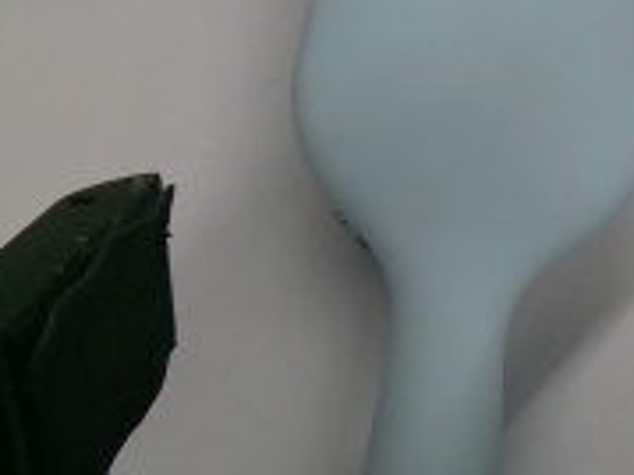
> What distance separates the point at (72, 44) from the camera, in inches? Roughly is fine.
8
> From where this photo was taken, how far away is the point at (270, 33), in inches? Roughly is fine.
8
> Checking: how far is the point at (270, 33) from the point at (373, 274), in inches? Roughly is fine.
3
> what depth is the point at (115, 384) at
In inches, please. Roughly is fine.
3
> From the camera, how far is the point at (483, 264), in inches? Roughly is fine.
5
